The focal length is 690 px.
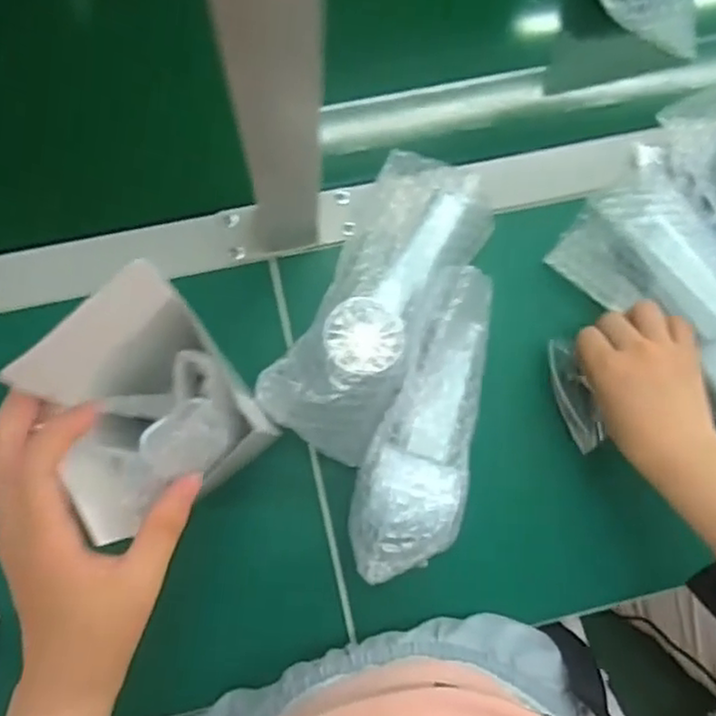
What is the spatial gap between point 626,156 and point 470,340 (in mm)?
194

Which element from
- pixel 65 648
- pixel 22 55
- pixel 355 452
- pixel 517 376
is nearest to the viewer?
pixel 65 648

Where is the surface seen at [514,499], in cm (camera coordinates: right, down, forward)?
(11.5, 10.4, 50.9)

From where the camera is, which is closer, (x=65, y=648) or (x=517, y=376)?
(x=65, y=648)

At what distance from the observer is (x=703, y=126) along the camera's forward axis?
1.643ft

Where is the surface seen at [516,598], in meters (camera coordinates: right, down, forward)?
(0.113, 0.173, 0.497)

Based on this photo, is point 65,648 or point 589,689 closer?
point 65,648

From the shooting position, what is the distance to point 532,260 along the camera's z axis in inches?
19.98

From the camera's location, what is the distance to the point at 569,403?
1.660 ft

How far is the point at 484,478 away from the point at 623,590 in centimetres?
12.0

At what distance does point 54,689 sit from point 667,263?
1.377 feet

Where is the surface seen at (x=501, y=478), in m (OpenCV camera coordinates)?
(0.106, 0.089, 0.512)

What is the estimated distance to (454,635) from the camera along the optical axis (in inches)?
16.55

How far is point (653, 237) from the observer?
467mm

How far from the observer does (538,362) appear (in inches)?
20.14

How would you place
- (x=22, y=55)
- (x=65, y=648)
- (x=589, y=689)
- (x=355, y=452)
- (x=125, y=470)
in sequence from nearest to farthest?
(x=65, y=648), (x=125, y=470), (x=589, y=689), (x=355, y=452), (x=22, y=55)

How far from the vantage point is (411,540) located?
16.77 inches

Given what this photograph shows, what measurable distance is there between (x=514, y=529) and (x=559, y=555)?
3.6 centimetres

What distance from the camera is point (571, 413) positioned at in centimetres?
50.4

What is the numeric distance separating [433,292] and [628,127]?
22.3 centimetres

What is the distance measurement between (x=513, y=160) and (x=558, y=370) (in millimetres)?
172

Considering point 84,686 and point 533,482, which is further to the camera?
point 533,482

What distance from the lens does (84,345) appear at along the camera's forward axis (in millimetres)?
281
